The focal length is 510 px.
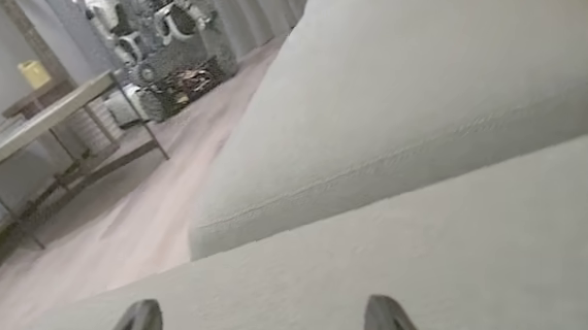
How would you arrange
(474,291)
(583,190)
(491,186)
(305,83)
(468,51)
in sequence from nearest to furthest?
(474,291)
(583,190)
(491,186)
(468,51)
(305,83)

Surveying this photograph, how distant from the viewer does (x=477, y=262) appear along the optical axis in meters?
0.272

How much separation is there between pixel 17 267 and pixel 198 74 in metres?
1.693

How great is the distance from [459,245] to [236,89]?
281.3 centimetres

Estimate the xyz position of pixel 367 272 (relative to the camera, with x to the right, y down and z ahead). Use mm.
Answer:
(45, 66, 309)

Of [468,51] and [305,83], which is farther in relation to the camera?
[305,83]

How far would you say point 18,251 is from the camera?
2.403 meters

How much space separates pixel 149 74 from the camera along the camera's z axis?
3377 mm

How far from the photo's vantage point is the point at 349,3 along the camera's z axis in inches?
46.76

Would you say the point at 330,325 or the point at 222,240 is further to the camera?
the point at 222,240

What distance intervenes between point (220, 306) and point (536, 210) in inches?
8.42

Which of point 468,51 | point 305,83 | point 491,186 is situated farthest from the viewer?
point 305,83

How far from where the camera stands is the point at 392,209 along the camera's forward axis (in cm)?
37.7

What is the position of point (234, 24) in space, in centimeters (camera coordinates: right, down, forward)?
(-42.7, -96.8, 384.2)

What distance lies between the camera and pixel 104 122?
3.414 meters

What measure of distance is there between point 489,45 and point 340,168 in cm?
21.2

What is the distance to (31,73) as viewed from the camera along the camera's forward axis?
3.071 m

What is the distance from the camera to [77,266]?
5.850 feet

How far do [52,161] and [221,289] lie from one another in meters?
2.848

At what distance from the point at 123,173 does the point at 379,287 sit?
2558 mm

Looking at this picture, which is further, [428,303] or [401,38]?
[401,38]

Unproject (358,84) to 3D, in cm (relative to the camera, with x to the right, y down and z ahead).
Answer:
(8.0, -9.8, 68.6)

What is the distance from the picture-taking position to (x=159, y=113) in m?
3.404
